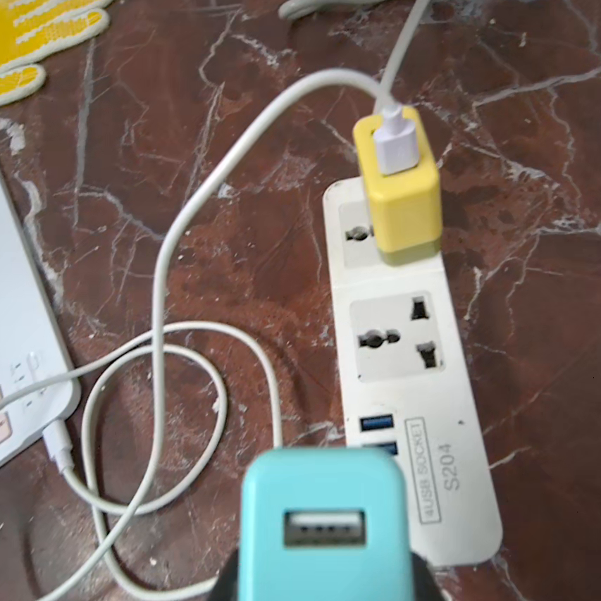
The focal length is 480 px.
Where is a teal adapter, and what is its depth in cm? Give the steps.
Position in the image: (323, 532)
Edges: (238, 583), (412, 583)
Span in the image = 412 − 238 = 174 px
Physical span ≈ 2.5 cm
Distance = focal length × physical span ÷ span in the image = 480 × 2.5 ÷ 174 = 6.9 cm
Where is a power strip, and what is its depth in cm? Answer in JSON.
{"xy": [399, 341], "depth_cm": 19.1}
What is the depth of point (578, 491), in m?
0.18
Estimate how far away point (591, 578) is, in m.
0.17
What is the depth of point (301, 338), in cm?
23.3
